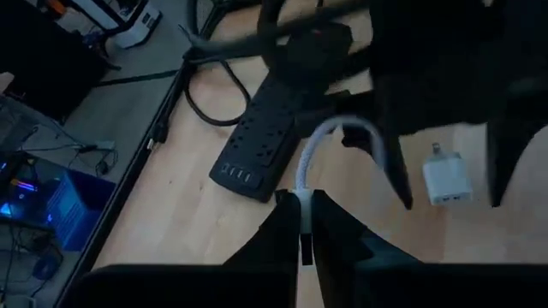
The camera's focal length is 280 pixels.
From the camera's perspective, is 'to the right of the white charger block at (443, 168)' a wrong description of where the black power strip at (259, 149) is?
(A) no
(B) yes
(B) yes
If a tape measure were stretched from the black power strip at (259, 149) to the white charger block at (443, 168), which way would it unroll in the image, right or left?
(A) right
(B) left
(A) right
